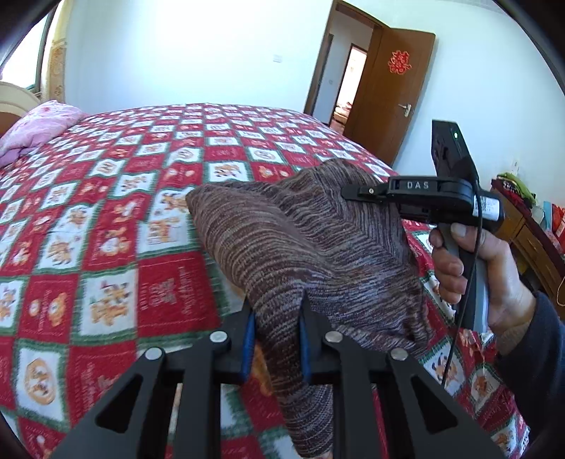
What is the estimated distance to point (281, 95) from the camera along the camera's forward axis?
73.45 inches

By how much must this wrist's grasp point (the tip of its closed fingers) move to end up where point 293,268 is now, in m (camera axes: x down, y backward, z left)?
(-0.020, 0.017, -0.010)

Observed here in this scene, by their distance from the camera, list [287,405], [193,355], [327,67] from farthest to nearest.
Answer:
[327,67]
[287,405]
[193,355]

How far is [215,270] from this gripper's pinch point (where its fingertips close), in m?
0.117

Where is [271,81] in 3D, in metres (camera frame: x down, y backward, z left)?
(-1.591, -1.724, 0.048)

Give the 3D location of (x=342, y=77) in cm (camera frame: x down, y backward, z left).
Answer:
(-314.1, -312.7, -126.8)

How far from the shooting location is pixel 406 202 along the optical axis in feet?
0.559

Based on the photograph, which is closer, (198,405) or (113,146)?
(198,405)

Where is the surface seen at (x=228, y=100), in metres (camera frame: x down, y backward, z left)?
(-1.351, -1.722, 0.456)

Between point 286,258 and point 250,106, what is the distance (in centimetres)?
128.4

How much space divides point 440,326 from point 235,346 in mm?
296

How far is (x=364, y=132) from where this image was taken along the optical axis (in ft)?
7.397

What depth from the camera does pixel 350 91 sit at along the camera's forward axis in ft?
10.924

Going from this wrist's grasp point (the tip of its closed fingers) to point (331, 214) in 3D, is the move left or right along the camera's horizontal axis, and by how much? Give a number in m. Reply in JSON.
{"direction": "right", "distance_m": 0.054}

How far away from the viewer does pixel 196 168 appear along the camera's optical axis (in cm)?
39.3

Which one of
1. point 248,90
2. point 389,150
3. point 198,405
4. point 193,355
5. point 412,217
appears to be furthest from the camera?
point 389,150

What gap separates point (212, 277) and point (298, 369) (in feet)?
0.497

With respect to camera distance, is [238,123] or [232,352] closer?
[232,352]

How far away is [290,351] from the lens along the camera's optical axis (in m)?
0.093

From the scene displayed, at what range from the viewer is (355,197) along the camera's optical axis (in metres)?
0.205

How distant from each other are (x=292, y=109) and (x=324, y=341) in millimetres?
2419

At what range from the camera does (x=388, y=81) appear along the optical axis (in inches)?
66.23

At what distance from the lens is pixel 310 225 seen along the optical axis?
198mm

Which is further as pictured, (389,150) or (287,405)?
(389,150)

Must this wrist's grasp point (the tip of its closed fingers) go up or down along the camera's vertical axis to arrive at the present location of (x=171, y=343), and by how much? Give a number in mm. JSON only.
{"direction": "down", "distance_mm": 54}

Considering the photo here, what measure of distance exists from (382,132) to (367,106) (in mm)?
428

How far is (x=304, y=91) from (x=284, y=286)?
7.993 ft
